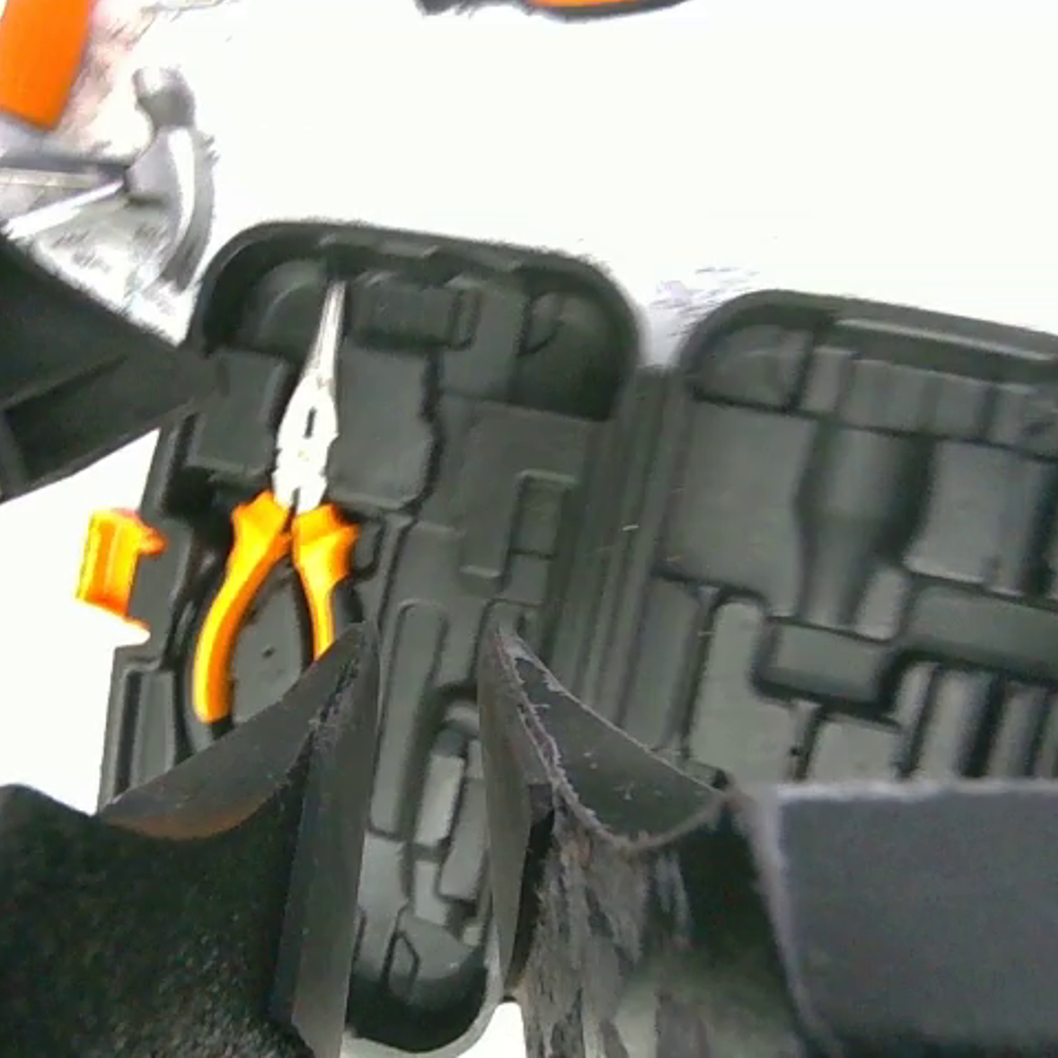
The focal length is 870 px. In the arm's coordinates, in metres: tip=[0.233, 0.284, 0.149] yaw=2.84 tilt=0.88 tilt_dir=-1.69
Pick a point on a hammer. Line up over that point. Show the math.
Hammer: pixel (171, 175)
Spot straight below the gripper: (513, 593)
Gap right in the picture ≈ -0.118 m
Gap up in the picture ≈ 0.140 m
Picture right, in the arm's axes = (cos(yaw), sin(yaw)) = (cos(2.84), sin(2.84)) = (-0.955, 0.297)
Picture up, in the arm's axes = (-sin(yaw), cos(yaw)) = (-0.297, -0.955)
Move = gap right * picture right + gap up * picture up = -0.118 * (-0.955, 0.297) + 0.140 * (-0.297, -0.955) = (0.071, -0.169) m
Goal = tip + move = (0.233, 0.284) + (0.071, -0.169) = (0.304, 0.115) m
Distance to move = sqrt(0.071^2 + (-0.169)^2) = 0.183 m
Lined up before moving (within 0.02 m)? 0.183 >= 0.02, so no
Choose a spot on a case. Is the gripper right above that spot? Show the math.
Case: pixel (813, 551)
Spot straight below the gripper: (513, 593)
Gap right in the picture ≈ 0.088 m
Gap up in the picture ≈ 0.014 m
Picture right, in the arm's axes = (cos(yaw), sin(yaw)) = (cos(2.84), sin(2.84)) = (-0.955, 0.297)
Picture up, in the arm's axes = (-sin(yaw), cos(yaw)) = (-0.297, -0.955)
Move = gap right * picture right + gap up * picture up = 0.088 * (-0.955, 0.297) + 0.014 * (-0.297, -0.955) = (-0.088, 0.013) m
Goal = tip + move = (0.233, 0.284) + (-0.088, 0.013) = (0.145, 0.297) m
Distance to move = sqrt((-0.088)^2 + 0.013^2) = 0.089 m
Lined up (within 0.02 m)? 0.089 >= 0.02, so no
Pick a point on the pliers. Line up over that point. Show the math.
Pliers: pixel (288, 517)
Spot straight below the gripper: (513, 593)
Gap right in the picture ≈ -0.074 m
Gap up in the picture ≈ 0.023 m
Picture right, in the arm's axes = (cos(yaw), sin(yaw)) = (cos(2.84), sin(2.84)) = (-0.955, 0.297)
Picture up, in the arm's axes = (-sin(yaw), cos(yaw)) = (-0.297, -0.955)
Move = gap right * picture right + gap up * picture up = -0.074 * (-0.955, 0.297) + 0.023 * (-0.297, -0.955) = (0.064, -0.044) m
Goal = tip + move = (0.233, 0.284) + (0.064, -0.044) = (0.297, 0.240) m
Distance to move = sqrt(0.064^2 + (-0.044)^2) = 0.078 m
Lined up before moving (within 0.02 m)? 0.078 >= 0.02, so no
